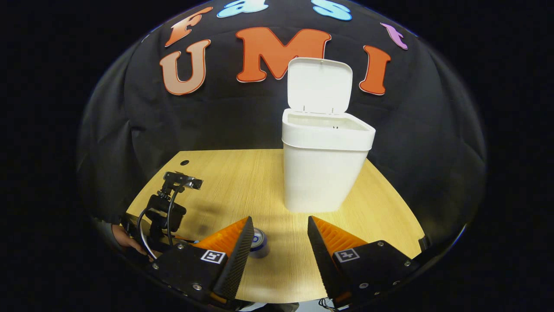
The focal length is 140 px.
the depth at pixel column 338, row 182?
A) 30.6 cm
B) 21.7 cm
A) 30.6 cm
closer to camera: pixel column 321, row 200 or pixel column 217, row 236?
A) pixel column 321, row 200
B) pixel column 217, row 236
B) pixel column 217, row 236
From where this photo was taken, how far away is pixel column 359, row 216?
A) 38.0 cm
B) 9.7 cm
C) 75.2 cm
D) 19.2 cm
A) 38.0 cm
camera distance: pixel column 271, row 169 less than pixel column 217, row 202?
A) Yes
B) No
B) No
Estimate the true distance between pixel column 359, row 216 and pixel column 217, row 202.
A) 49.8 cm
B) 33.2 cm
A) 49.8 cm
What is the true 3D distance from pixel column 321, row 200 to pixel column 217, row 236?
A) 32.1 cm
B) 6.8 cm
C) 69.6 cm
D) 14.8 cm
A) 32.1 cm
